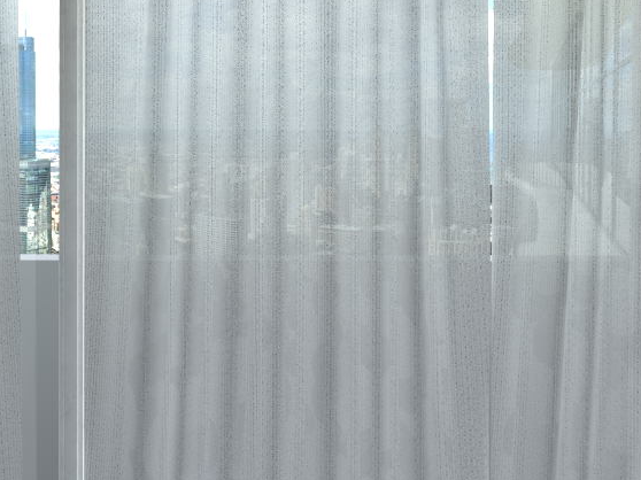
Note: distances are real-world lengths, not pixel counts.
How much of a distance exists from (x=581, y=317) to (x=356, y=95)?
0.88 meters

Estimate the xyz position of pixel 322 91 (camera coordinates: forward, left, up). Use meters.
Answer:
(2.72, 0.00, 0.40)

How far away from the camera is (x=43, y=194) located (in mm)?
2860

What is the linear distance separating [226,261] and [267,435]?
0.49 m

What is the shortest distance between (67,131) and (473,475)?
1.49 meters

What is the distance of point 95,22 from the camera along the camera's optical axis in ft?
8.83

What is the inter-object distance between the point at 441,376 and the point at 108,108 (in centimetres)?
118

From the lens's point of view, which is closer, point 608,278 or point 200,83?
point 200,83

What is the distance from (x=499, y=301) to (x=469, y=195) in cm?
30

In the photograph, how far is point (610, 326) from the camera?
2911 mm

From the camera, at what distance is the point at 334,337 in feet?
9.08

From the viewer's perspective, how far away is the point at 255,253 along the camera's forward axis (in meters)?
2.79

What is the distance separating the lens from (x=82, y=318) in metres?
2.86

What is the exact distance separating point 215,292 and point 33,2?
0.97m

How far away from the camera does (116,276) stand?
2760mm

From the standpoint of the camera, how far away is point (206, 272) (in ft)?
9.19

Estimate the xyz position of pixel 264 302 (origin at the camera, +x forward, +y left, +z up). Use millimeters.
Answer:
(2796, 154, -171)

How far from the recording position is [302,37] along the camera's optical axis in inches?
110

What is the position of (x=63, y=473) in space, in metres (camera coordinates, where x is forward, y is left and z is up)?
(2.88, 0.73, -0.67)
